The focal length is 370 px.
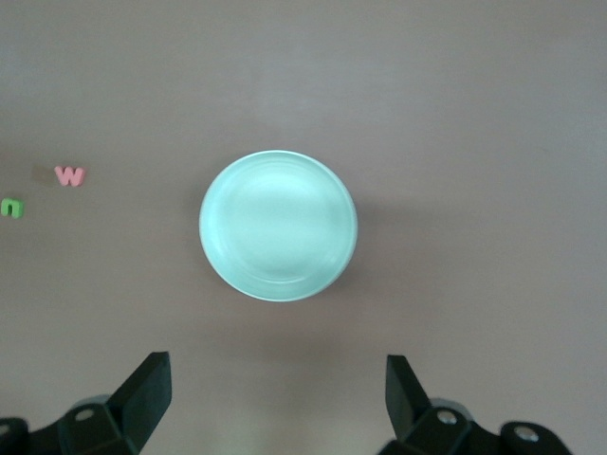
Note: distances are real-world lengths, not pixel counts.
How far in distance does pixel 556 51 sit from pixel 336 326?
1.455ft

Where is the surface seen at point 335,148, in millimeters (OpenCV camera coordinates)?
(37, -102, 467)

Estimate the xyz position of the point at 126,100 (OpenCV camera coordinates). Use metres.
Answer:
(-0.226, -0.163, 0.459)

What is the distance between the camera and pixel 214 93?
455 millimetres

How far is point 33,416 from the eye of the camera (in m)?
0.578

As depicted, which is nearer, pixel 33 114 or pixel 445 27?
pixel 445 27

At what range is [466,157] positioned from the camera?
1.527 feet

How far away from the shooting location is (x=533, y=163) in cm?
46.4

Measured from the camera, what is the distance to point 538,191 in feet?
1.551

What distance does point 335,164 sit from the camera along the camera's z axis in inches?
18.55

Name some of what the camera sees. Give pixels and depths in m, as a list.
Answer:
- green plate (279, 226): 0.486 m

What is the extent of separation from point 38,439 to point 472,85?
499 millimetres

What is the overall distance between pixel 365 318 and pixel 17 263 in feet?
1.641

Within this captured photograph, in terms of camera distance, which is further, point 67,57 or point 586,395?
point 586,395

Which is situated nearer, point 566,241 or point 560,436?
point 566,241

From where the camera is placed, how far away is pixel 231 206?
18.91 inches

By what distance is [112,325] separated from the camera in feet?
1.756

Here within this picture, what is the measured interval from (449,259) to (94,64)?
520 mm
